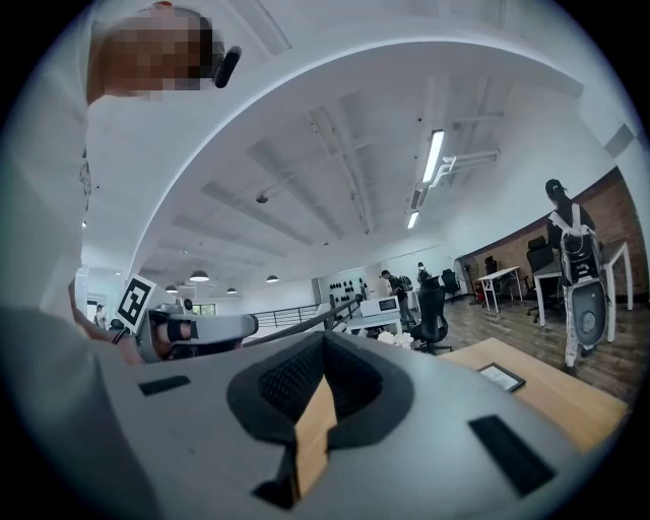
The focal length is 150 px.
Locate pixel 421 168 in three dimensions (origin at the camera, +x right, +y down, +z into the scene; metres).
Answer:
(2.146, -1.976, 2.758)

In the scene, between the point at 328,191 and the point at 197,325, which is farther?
the point at 328,191

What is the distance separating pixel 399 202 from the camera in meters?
4.22

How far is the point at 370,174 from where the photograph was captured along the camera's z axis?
2.91 meters

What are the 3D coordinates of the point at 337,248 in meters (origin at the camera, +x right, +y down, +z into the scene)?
(0.495, -0.353, 5.701)

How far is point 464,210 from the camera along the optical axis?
10.293 ft

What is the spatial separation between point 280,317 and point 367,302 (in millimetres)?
4078

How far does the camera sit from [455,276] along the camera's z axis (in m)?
4.33

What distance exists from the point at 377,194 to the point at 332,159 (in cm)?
174.2

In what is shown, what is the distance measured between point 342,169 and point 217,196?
259.9cm

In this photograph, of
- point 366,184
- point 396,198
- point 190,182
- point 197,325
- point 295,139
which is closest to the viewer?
point 197,325

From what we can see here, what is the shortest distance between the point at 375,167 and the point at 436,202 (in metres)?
2.52

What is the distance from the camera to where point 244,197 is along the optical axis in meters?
3.00

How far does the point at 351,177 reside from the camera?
9.229 ft

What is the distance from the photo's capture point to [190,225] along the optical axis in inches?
127.34

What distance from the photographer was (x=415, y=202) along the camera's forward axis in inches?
121.68

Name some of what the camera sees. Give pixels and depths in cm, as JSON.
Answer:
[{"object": "flowers", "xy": [398, 339], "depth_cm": 44.8}]

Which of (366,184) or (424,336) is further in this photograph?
(366,184)
